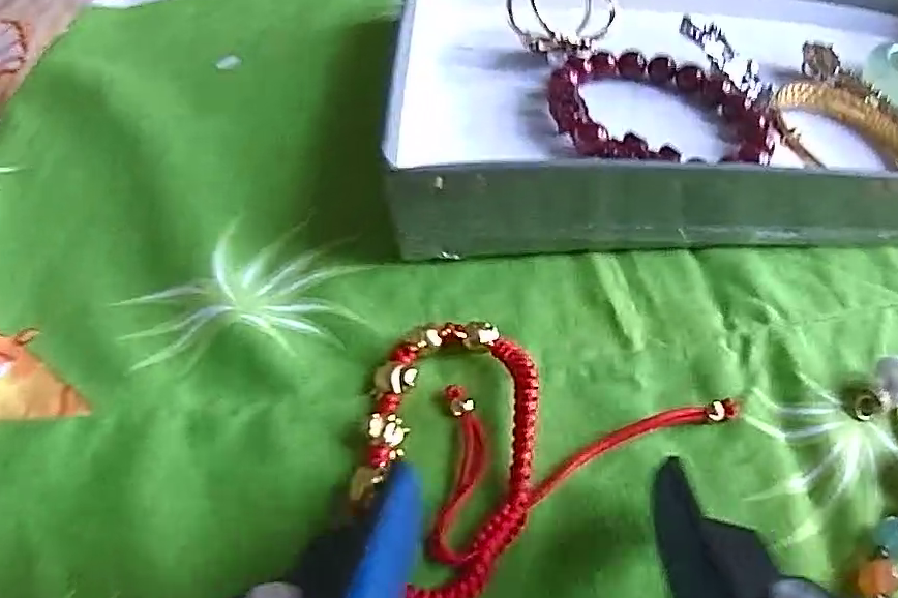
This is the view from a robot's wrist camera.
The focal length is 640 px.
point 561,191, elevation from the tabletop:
2 cm
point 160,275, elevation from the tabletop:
0 cm
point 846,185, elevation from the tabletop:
3 cm
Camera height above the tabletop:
13 cm
